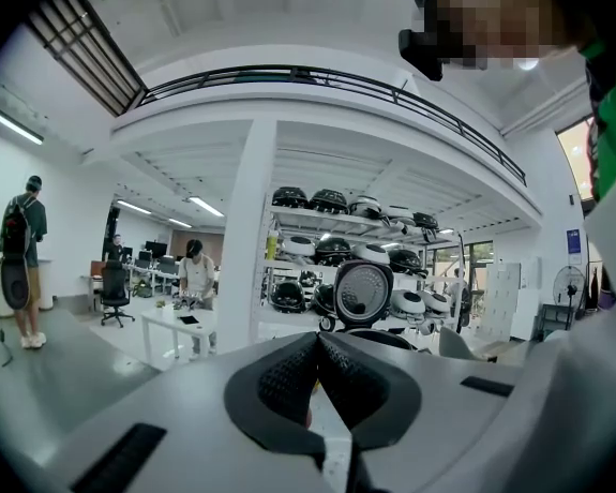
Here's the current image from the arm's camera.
The spot at pixel column 331, row 267 or the spot at pixel column 173, row 192: which one is farther away from the camera?
Answer: the spot at pixel column 173, row 192
Say how far the spot at pixel column 208, row 124 is from the spot at pixel column 173, row 192. Measure in centimeters.
Answer: 260 cm
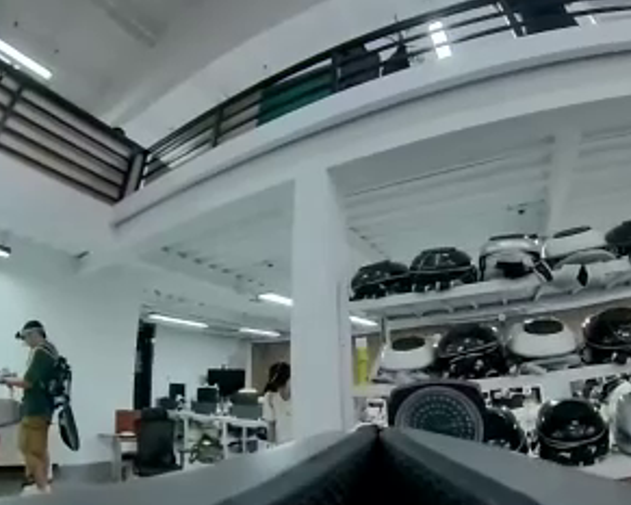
The spot at pixel column 629, row 70 or the spot at pixel column 519, row 146: which one is farther away from the camera?
Answer: the spot at pixel column 519, row 146
Say how far the spot at pixel column 538, row 11 is from the spot at pixel column 629, row 70. Measure in centimeters.
Answer: 101 cm
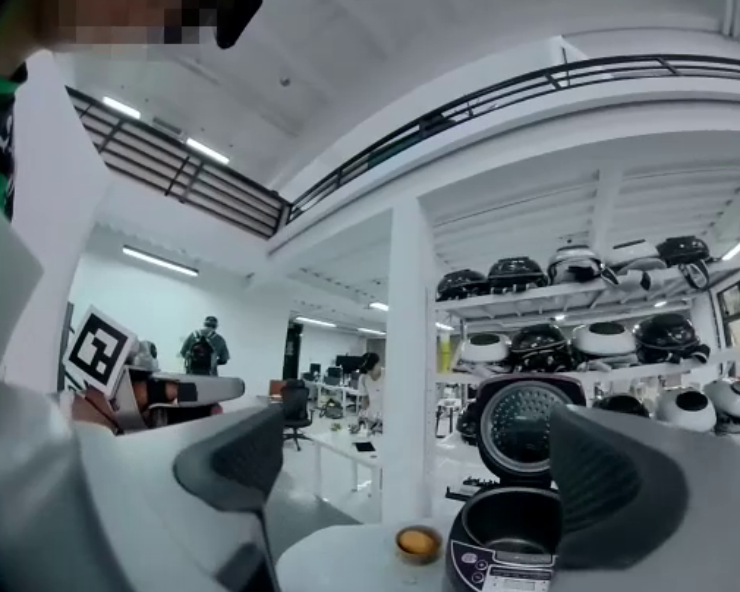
The spot at pixel column 276, row 134 or the spot at pixel column 317, row 466: which one is farther away from the camera?
Answer: the spot at pixel column 276, row 134
Say how far the spot at pixel column 352, row 352 is from the spot at pixel column 350, row 396. Measure in centimeters.
Answer: 150 cm
